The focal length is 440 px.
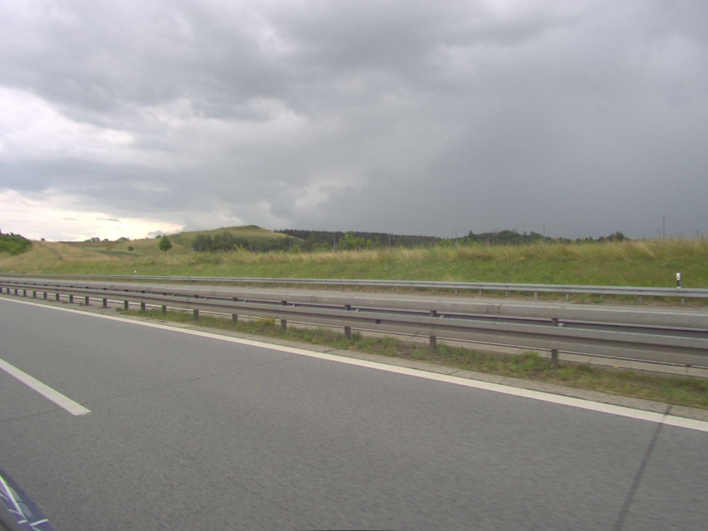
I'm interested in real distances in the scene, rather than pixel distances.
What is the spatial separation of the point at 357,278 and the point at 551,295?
12528mm

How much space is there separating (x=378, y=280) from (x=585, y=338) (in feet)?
71.7

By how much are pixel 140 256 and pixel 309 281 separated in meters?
37.6

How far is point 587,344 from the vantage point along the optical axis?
18.9ft

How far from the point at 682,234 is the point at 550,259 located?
5570mm

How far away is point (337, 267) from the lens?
3134cm

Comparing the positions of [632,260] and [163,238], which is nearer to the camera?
[632,260]

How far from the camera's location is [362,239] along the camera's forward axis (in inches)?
1676

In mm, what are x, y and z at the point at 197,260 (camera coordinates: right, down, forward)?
(-16287, -527, 45912)

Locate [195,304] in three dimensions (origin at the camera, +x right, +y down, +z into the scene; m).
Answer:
(-4.43, 1.05, 12.30)

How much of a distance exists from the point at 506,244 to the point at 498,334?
63.2 feet

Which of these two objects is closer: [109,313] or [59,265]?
[109,313]

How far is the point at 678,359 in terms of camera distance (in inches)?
202

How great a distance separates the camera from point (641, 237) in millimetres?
20923

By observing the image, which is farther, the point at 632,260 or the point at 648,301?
the point at 632,260

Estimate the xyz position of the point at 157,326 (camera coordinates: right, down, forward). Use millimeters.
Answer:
(-5050, 1527, 11333)

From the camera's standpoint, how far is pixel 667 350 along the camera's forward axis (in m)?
5.28

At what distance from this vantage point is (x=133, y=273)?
47.8 m

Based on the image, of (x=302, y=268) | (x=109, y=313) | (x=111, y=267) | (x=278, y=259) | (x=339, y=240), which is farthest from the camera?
(x=111, y=267)

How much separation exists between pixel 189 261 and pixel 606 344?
150 ft

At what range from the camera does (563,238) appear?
23298 millimetres

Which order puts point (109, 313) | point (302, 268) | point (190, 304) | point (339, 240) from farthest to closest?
point (339, 240)
point (302, 268)
point (109, 313)
point (190, 304)

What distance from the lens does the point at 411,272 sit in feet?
88.2
